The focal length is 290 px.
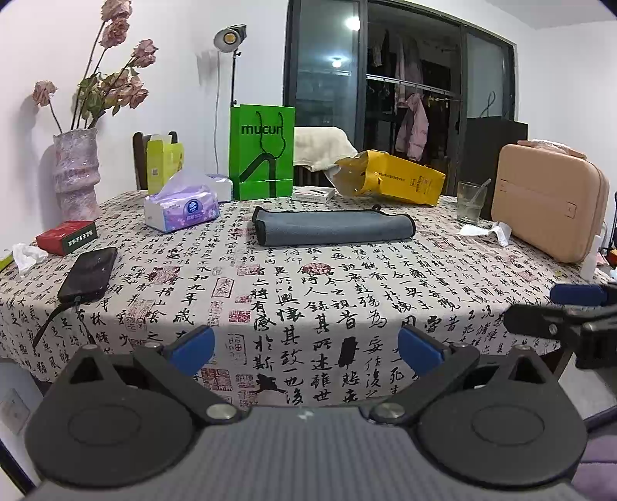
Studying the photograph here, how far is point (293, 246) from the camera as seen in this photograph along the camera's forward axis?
48.8cm

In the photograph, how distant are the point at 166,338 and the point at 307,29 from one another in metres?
2.638

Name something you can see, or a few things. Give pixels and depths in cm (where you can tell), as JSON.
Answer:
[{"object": "grey towel", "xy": [332, 228], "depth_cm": 49.9}, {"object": "table", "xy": [309, 293], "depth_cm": 35.0}, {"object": "vase", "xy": [75, 174], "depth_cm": 51.2}, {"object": "phone", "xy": [88, 273], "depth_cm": 32.7}, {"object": "glass", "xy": [471, 203]}]

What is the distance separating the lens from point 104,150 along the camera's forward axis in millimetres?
778

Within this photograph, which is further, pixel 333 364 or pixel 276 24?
pixel 276 24

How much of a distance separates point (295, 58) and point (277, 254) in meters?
2.268

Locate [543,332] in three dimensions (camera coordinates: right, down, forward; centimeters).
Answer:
(13.6, 4.3, 12.0)

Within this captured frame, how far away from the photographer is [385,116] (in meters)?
3.391

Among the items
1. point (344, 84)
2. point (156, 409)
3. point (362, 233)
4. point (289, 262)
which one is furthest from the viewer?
point (344, 84)

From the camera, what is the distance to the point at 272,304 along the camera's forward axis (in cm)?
32.2

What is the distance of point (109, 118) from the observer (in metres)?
0.770

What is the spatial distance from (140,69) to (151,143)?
637mm

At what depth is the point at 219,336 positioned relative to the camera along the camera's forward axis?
0.942 feet

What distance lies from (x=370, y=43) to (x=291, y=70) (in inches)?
69.93

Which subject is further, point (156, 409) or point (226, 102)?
point (226, 102)

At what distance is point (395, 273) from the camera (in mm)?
406

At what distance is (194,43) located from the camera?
4.706 ft

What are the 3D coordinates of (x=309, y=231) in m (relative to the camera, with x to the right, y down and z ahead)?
(0.005, -0.042, 0.486)
